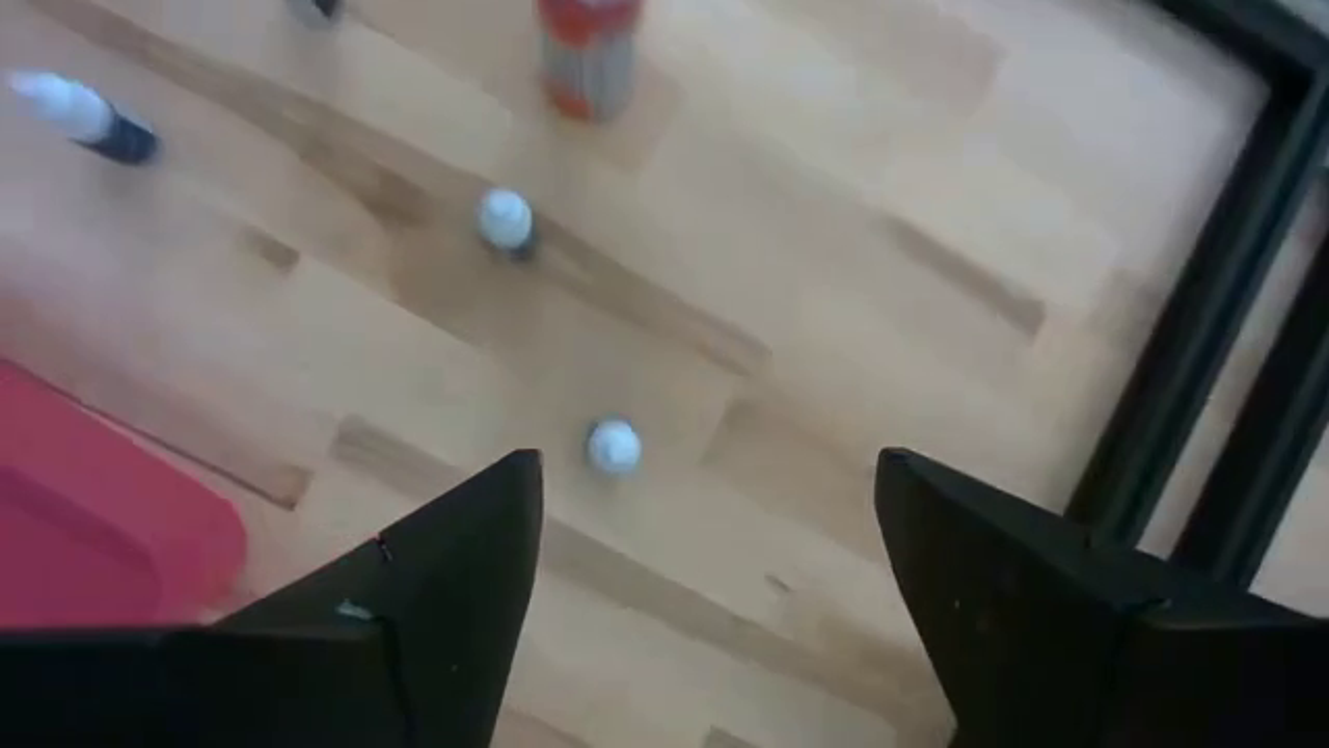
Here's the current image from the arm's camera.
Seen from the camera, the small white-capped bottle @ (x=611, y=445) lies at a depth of 262 mm.
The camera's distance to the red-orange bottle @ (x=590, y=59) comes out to 223 mm.
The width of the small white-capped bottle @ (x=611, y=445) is 23 mm.
